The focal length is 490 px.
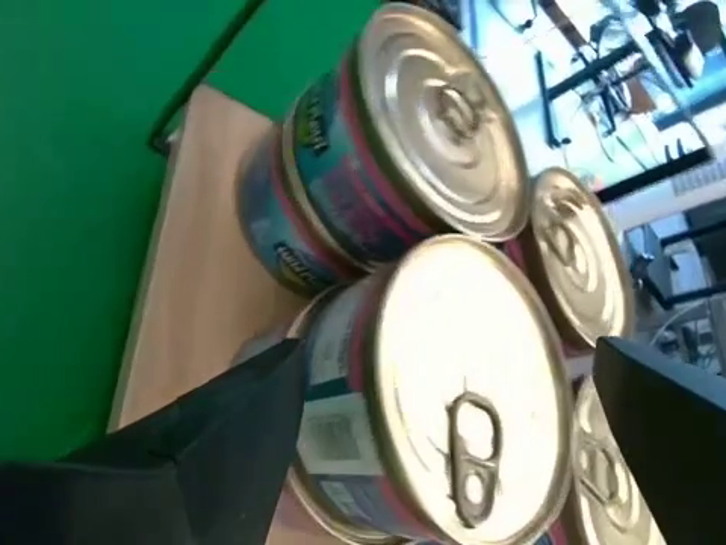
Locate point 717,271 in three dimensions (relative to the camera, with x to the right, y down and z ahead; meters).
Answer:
(2.214, -0.005, 2.847)

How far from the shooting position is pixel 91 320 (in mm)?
198

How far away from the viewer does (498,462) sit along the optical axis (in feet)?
0.437

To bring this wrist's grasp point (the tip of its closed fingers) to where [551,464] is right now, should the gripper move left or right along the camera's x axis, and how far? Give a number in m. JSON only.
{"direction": "right", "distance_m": 0.038}

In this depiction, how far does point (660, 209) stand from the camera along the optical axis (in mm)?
2188

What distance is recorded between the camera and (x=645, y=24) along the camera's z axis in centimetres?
258.9

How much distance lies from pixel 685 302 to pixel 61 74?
3.301 meters

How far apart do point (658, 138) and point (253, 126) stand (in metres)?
4.073

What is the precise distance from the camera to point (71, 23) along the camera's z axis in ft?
0.752

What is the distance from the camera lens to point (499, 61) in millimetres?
2668

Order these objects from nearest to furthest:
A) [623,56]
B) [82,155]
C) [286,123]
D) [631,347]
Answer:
1. [631,347]
2. [286,123]
3. [82,155]
4. [623,56]

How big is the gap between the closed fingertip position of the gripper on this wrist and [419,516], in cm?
3.9

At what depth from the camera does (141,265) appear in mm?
216

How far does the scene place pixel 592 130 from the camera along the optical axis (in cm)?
315.3

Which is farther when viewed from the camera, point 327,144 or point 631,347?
point 327,144

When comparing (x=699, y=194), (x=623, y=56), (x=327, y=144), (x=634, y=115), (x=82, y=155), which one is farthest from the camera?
(x=634, y=115)

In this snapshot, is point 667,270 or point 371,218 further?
point 667,270

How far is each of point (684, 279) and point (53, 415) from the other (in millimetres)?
3619

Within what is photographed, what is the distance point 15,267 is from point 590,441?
0.217 meters

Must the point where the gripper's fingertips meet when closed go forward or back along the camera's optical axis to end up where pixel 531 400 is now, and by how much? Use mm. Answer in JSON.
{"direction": "forward", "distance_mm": 46}

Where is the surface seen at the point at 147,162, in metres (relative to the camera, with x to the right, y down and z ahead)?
(-0.097, -0.050, 0.232)

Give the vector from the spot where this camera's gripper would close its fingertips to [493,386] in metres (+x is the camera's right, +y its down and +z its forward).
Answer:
(0.018, 0.015, 0.035)

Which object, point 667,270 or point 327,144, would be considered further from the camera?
point 667,270

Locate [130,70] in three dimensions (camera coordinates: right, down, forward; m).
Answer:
(-0.108, -0.095, 0.241)

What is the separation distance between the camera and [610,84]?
3221mm

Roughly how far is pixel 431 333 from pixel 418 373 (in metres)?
0.013

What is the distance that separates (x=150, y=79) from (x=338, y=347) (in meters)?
0.188
